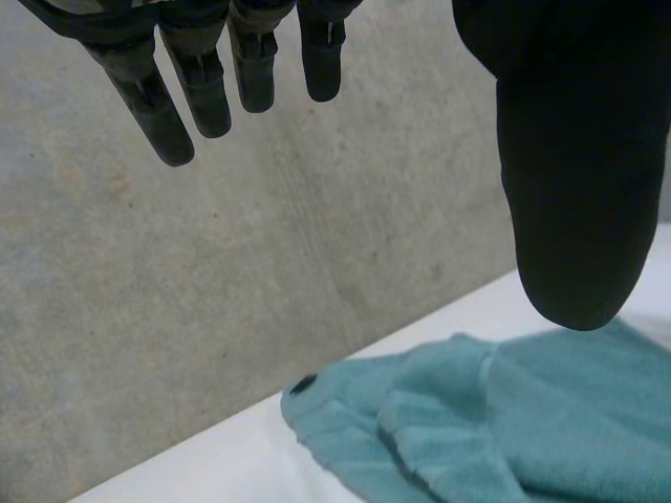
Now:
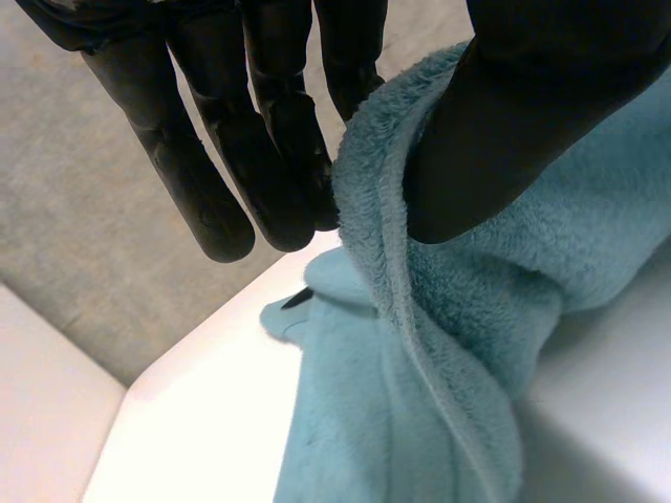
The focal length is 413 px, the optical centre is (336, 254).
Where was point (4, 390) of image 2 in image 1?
out of view
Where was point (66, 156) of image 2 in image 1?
[58, 268]
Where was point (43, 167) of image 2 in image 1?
[29, 273]
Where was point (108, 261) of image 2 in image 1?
[57, 381]
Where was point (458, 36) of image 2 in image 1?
[448, 245]
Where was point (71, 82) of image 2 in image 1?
[92, 204]
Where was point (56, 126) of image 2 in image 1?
[60, 238]
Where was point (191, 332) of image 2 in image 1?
[118, 476]
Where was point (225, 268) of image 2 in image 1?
[179, 412]
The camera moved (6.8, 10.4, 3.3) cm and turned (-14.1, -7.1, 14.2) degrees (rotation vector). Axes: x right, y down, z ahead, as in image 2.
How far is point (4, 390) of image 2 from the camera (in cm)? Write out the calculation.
Same point in image 1: out of view, so can't triangulate
Estimated depth ≈ 48.0 cm
